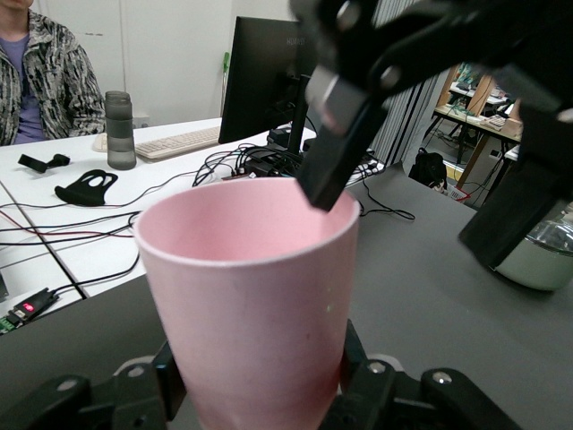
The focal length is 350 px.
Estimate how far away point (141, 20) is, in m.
2.047
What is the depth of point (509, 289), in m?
0.888
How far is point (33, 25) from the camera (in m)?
1.281
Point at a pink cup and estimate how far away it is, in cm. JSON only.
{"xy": [249, 266], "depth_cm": 8.2}
